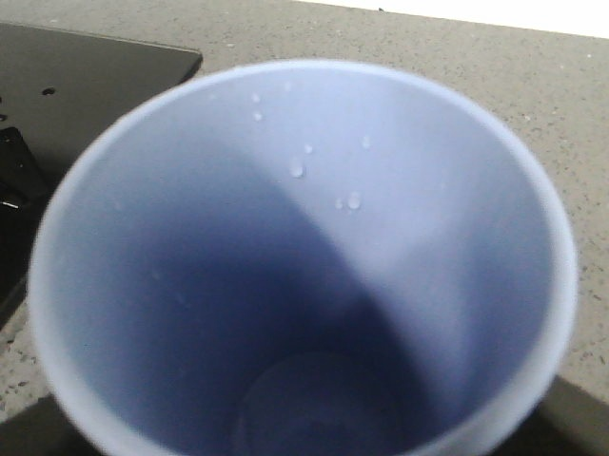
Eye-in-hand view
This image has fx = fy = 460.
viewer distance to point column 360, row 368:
0.16 metres.
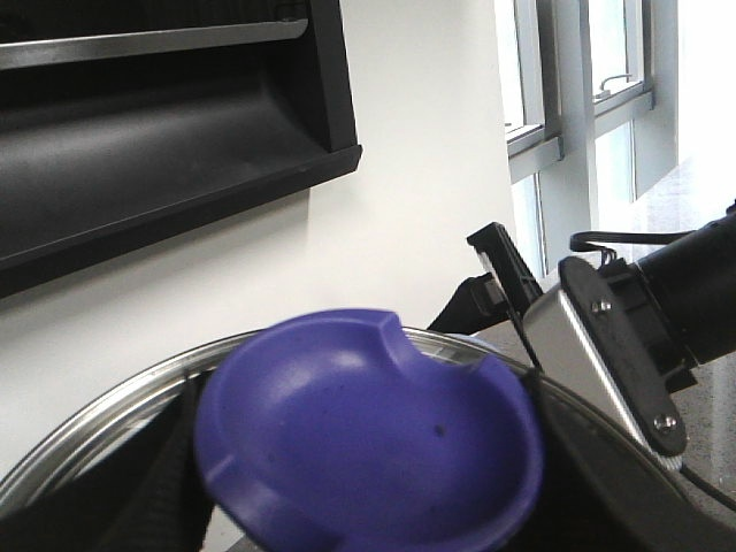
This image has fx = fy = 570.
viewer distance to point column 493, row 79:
0.77 metres.
